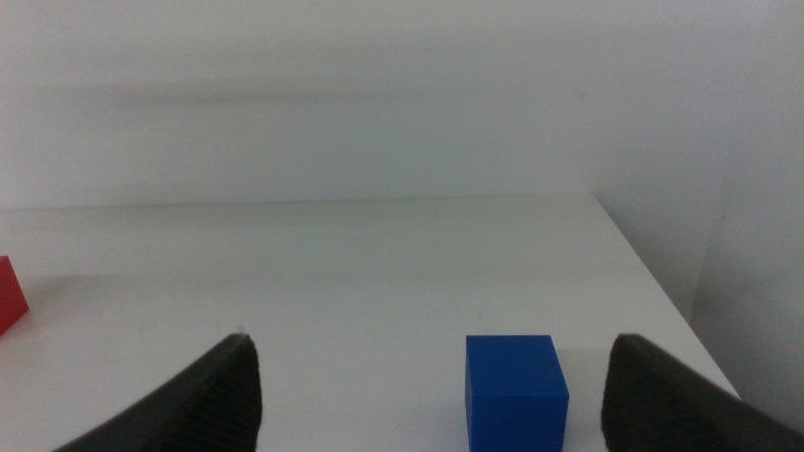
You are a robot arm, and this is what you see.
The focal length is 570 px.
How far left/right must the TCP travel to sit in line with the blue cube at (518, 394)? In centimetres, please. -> Right: 5.4 centimetres
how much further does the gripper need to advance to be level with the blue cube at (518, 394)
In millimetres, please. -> 147 millimetres
